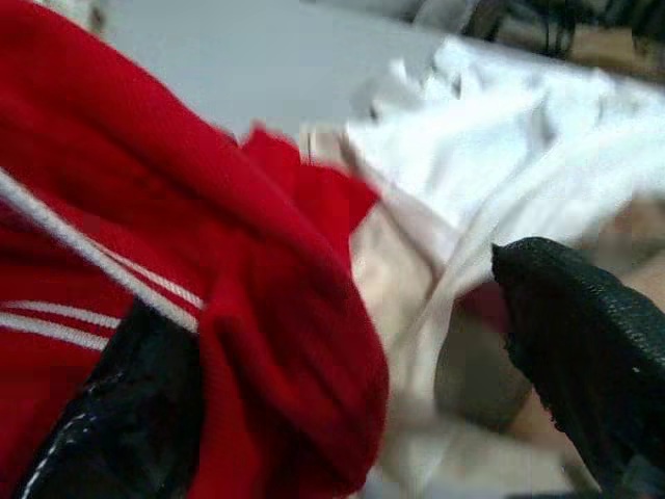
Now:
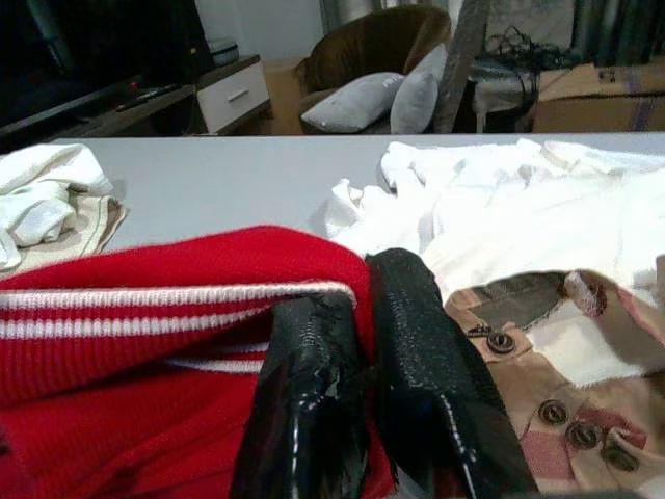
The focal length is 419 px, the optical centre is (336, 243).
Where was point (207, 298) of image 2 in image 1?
moved
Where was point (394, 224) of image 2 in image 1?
[481, 114]
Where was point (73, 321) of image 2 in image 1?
moved
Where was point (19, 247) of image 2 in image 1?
out of view
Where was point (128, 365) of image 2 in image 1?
on the gripper
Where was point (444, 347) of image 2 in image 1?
on the gripper
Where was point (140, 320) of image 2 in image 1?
moved
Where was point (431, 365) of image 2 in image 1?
on the gripper
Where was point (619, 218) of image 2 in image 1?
out of view
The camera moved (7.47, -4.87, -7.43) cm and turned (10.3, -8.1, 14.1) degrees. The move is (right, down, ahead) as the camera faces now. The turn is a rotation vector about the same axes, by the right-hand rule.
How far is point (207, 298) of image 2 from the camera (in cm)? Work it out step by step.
In image 1: it moved, so can't triangulate
Depth ≈ 8.0 cm
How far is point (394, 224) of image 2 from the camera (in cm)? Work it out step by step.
In image 1: (481, 114)
Lens distortion: small
Corrected for the turn = (481, 114) rotated by (-10.3, 8.1, -14.1) degrees = (514, 149)
Shift in x = 514 - 394 = 120 px
Pixels from centre = 514 - 336 = 178 px
Depth = (focal length · move right - pixels from centre · move ahead) / shift = (419 · 7.47 - 178 · (-7.43)) / 120 = (3129.93 - (-1322.54)) / 120 = 4452.47 / 120 = 37.1 cm
